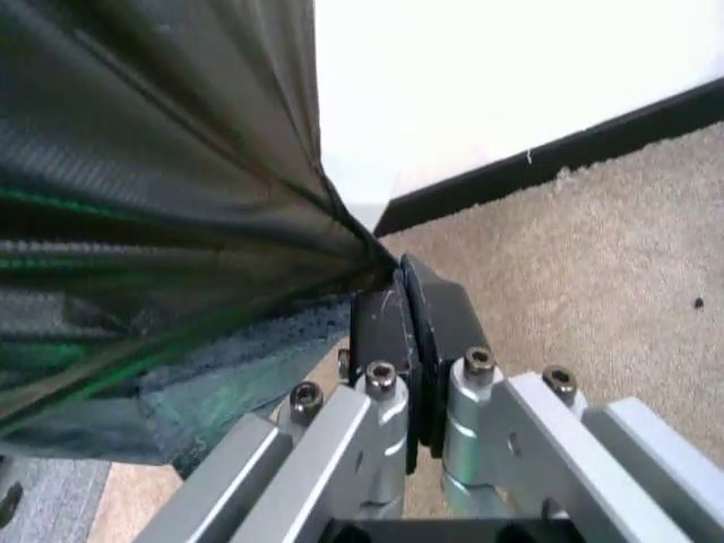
Seen from the camera, the spot at (694,368) lies at a depth of 38 cm.
The camera's distance to the spot at (705,82) comes out to 48 cm.
Along the camera's viewing axis, the spot at (524,197) is 58 cm out.
Seen from the camera, the spot at (597,324) lies at a depth of 45 cm.
By my estimate, the spot at (526,122) is 52 cm from the camera.
The distance from the spot at (597,324) to the spot at (610,130) is 23 cm.
The vector from the spot at (526,122) to the spot at (705,82) has a length of 23 cm.
